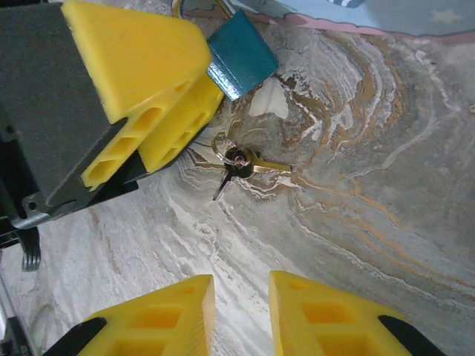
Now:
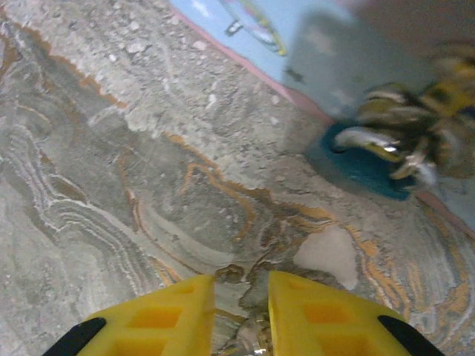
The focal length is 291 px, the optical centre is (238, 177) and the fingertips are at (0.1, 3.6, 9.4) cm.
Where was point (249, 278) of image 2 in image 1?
[228, 137]
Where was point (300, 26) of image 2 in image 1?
out of view
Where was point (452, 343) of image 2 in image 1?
[370, 128]
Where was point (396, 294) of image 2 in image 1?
[317, 107]
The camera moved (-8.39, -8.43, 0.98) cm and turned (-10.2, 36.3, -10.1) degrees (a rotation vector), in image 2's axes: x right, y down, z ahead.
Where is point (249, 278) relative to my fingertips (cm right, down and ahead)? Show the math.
Same point in image 1: (228, 137)
Lens distortion: small
Without the rotation = (228, 137) rotated by (10.2, -36.3, 10.1) degrees = (19, 40)
Shift in y = 40 - 278 = -238 px
Pixels from centre = 40 - 177 = -137 px
Depth = (focal length · move down - pixels from centre · move ahead) / shift = (291 · (-8.43) - (-137) · 0.98) / (-238) = (-2453.13 - (-134.26)) / (-238) = -2318.87 / (-238) = 9.7 cm
Right of the camera = (x - centre x) · depth / focal length = (249 - 238) · 9.7 / 291 = 0.4 cm
Down from the camera = (y - centre y) · depth / focal length = (278 - 177) · 9.7 / 291 = 3.4 cm
Offset = (right, down, depth) - fingertips = (0.4, 3.4, 9.7) - (0.1, 3.6, 9.4) = (0.3, -0.2, 0.3) cm
Between the fingers? yes
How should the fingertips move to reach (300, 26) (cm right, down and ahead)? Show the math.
Same point in image 1: out of view, so can't triangulate
Estimated depth ≈ 9.3 cm
Right of the camera = (x - centre x) · depth / focal length = (300 - 238) · 9.3 / 291 = 2.0 cm
Down from the camera = (y - centre y) · depth / focal length = (26 - 177) · 9.3 / 291 = -4.8 cm
Offset = (right, down, depth) - fingertips = (2.0, -4.8, 9.3) - (0.1, 3.6, 9.4) = (1.9, -8.4, -0.1) cm
Between the fingers? no
